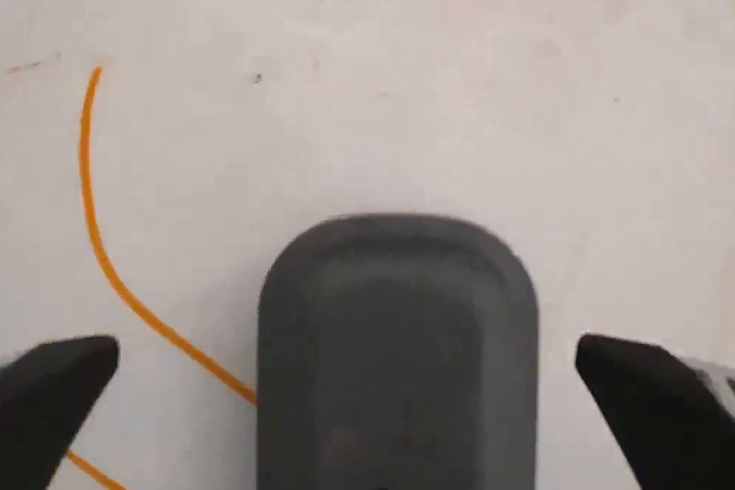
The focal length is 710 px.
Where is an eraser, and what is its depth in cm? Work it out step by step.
Position in the image: (398, 480)
Opposite edges: (256, 482), (535, 485)
Apparent size = sqrt((535 - 256)**2 + (485 - 482)**2) = 279 px
Real size ~ 6.0 cm
Distance from the camera = focal length * real size / apparent size = 710 * 6.0 / 279 = 15.3 cm
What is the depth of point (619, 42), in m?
0.167
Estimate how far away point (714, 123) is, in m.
0.166
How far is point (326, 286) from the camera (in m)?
0.146
